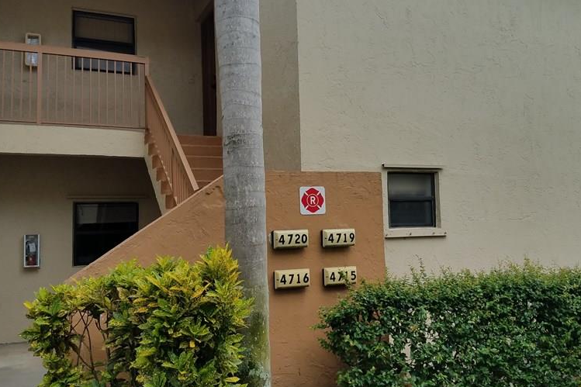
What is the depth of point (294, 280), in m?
4.696
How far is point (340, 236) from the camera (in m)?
4.916
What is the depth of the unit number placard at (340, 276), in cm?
491.3
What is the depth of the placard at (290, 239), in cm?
474.9
